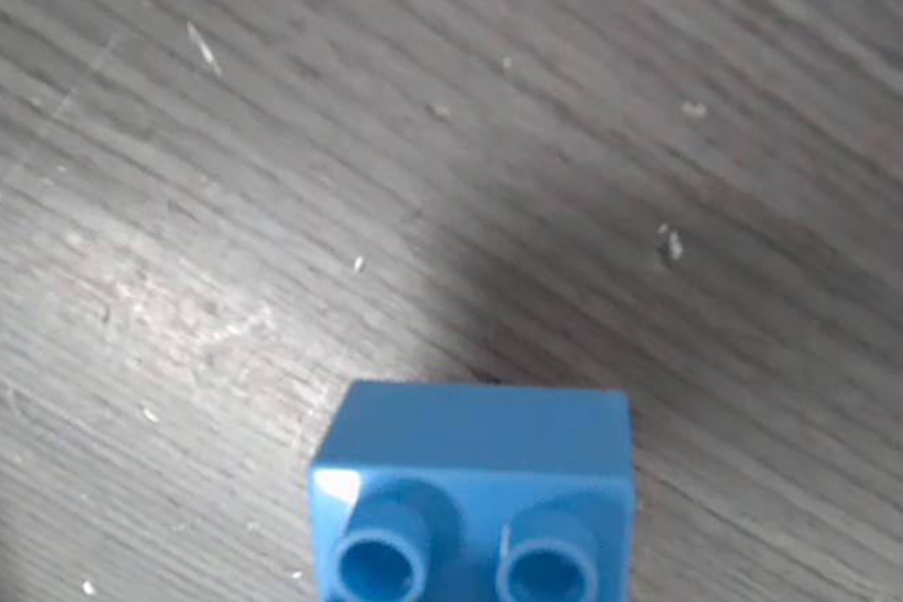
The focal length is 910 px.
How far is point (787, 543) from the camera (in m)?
0.127
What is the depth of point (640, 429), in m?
0.122
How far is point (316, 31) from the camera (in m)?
0.106
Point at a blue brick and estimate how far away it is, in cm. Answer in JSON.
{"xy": [467, 483], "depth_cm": 8.4}
